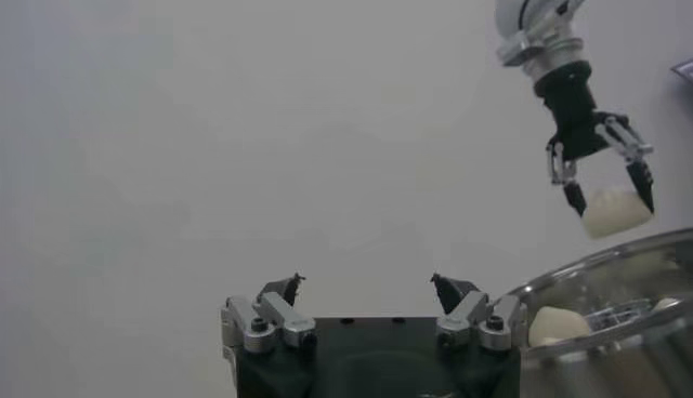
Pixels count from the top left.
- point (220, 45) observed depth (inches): 30.9
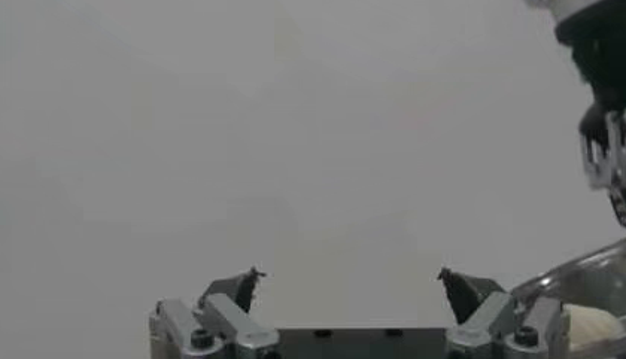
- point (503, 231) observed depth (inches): 29.8
